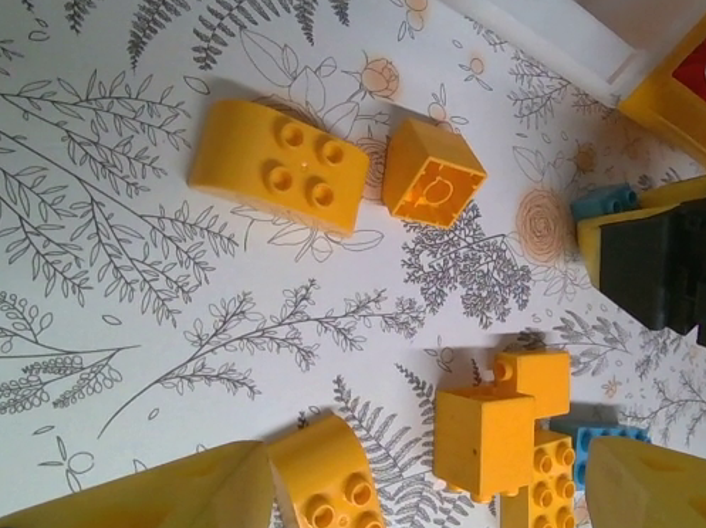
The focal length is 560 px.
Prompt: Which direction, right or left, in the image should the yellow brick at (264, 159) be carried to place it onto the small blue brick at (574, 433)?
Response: right

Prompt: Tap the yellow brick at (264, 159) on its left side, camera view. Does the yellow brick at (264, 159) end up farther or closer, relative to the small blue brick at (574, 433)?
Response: closer

